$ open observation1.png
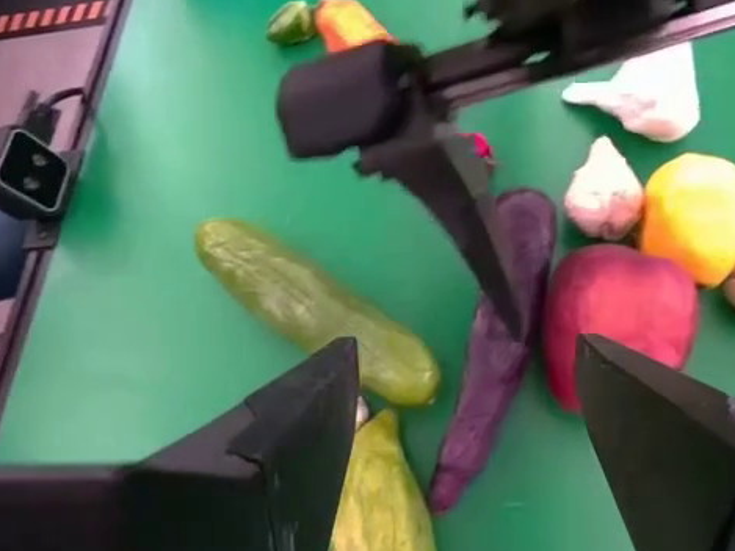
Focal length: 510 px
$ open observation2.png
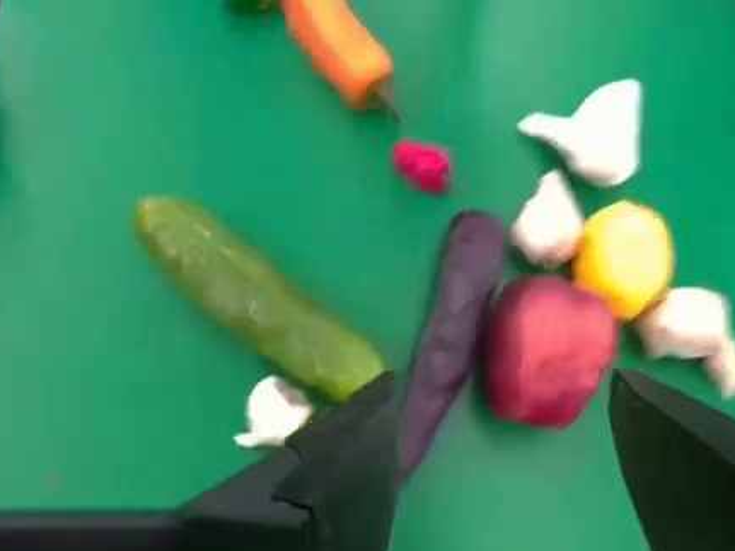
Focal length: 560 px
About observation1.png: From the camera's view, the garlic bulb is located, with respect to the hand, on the right.
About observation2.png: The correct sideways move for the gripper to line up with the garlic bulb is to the right.
